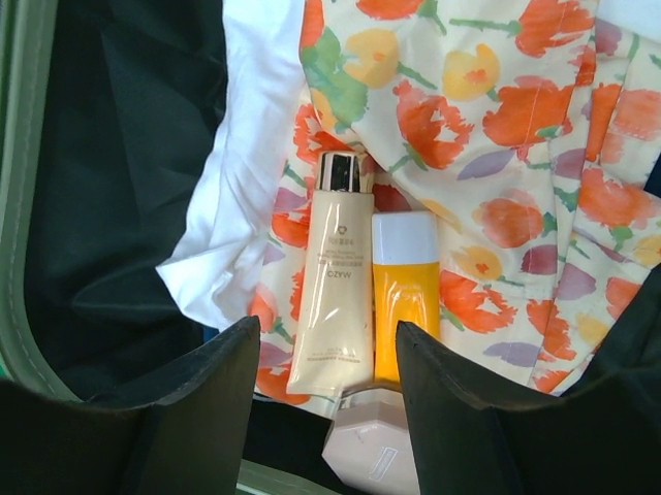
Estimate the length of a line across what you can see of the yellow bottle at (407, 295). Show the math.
Actual span ≈ 3.4 cm
Opposite edges: (375, 296), (438, 295)
Apparent span = sqrt((438 - 375)^2 + (296 - 295)^2) = 63 px
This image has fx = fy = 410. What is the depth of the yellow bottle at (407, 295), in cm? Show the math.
Depth = focal length * actual span / apparent span = 410 * 3.4 / 63 = 22.1 cm
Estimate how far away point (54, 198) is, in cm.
24.0
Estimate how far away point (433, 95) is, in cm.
20.4
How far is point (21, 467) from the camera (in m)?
0.039
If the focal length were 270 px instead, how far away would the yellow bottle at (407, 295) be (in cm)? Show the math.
Depth = focal length * actual span / apparent span = 270 * 3.4 / 63 = 14.6 cm
